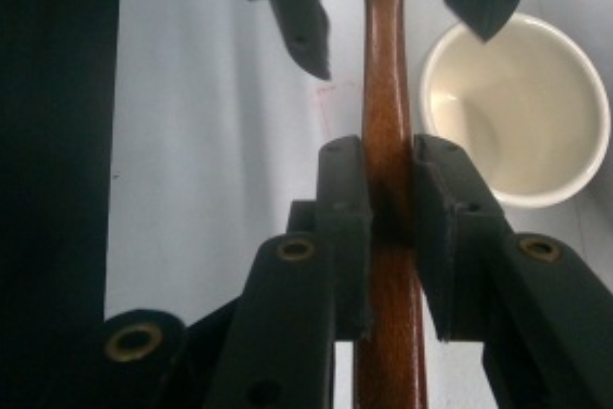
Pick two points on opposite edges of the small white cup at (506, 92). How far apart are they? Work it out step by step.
Real span ≈ 6.2 cm
Endpoints: (444, 35), (593, 174)
Span in the image = √((593 - 444)² + (174 - 35)²) = 204 px
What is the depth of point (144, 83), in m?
0.198
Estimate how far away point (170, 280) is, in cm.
18.2
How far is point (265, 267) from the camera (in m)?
0.066
